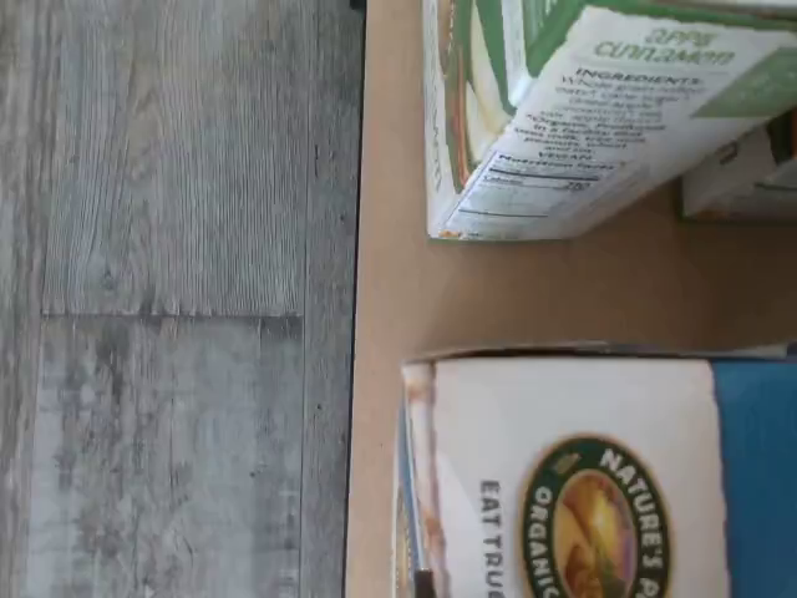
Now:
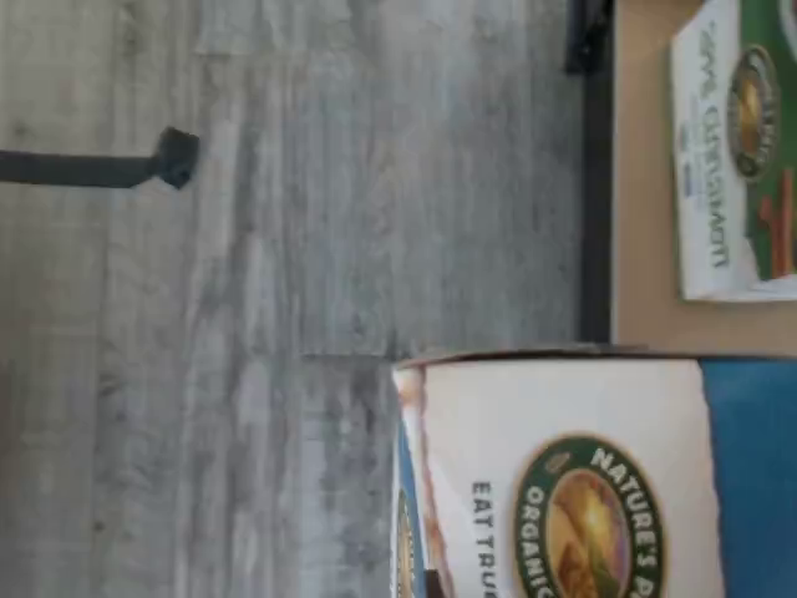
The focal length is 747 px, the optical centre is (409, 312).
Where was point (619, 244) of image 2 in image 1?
[364, 175]
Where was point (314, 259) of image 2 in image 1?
[61, 205]
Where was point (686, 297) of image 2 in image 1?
[430, 235]
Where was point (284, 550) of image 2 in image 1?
[11, 535]
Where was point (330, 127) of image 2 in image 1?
[87, 59]
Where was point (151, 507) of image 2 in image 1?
out of view
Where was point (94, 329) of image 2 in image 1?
out of view
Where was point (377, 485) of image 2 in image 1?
[121, 461]
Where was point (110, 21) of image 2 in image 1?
out of view
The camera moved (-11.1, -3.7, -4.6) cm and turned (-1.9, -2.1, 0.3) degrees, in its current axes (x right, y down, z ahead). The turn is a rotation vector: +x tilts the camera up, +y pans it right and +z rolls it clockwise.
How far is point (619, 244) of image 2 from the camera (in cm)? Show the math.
Match in image 1: (364, 175)
Lens distortion: small
With the camera's turn undone = (364, 175) rotated by (1.9, 2.1, -0.3) degrees = (390, 150)
Disparity in x = 390 - 619 = -229 px
Pixels from centre = 390 - 409 = -19 px
Depth = (focal length * move right - pixels from centre * move ahead) / disparity = (747 * (-11.1) - (-19) * (-4.6)) / (-229) = (-8291.7 - 87.4) / (-229) = -8379.1 / (-229) = 36.6 cm
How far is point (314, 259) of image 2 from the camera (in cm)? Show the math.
Match in image 1: (61, 205)
Lens distortion: small
With the camera's turn undone = (61, 205) rotated by (1.9, 2.1, -0.3) degrees = (91, 183)
Disparity in x = 91 - 314 = -223 px
Pixels from centre = 91 - 409 = -318 px
Depth = (focal length * move right - pixels from centre * move ahead) / disparity = (747 * (-11.1) - (-318) * (-4.6)) / (-223) = (-8291.7 - 1462.8) / (-223) = -9754.5 / (-223) = 43.7 cm
